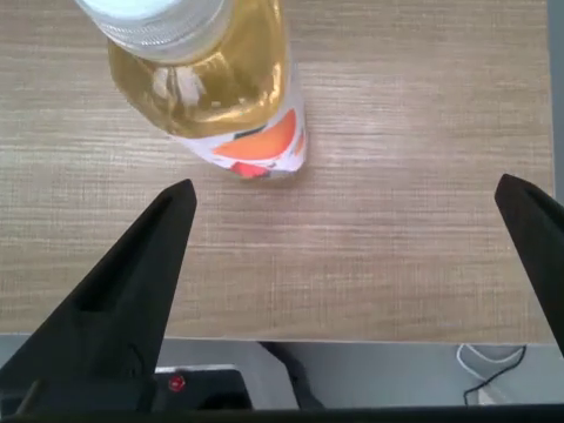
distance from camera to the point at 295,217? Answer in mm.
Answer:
255 millimetres
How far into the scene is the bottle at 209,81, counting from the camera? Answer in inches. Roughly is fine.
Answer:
5 inches
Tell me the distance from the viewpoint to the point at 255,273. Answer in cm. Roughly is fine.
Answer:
26 centimetres
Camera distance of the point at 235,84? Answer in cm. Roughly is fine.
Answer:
13 centimetres
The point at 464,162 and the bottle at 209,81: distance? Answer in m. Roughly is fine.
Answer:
0.19 metres
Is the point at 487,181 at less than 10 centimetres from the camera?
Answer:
Nope
